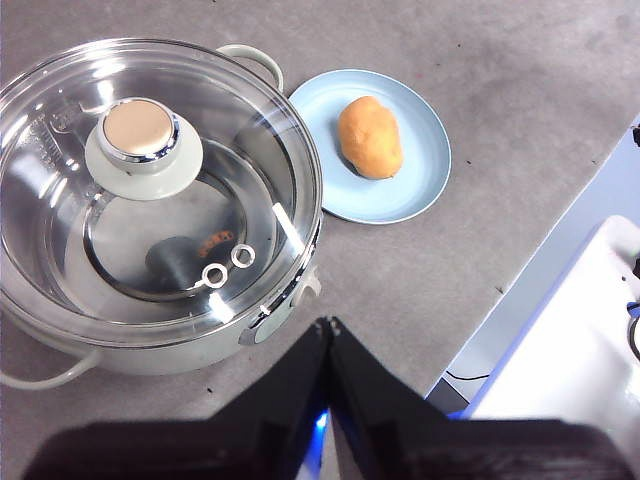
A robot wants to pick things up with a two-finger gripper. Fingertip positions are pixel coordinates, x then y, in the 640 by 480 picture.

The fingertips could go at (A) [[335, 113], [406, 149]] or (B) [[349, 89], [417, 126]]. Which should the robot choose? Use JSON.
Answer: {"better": "A", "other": "slips"}

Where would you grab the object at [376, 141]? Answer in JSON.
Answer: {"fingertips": [[333, 150], [401, 136]]}

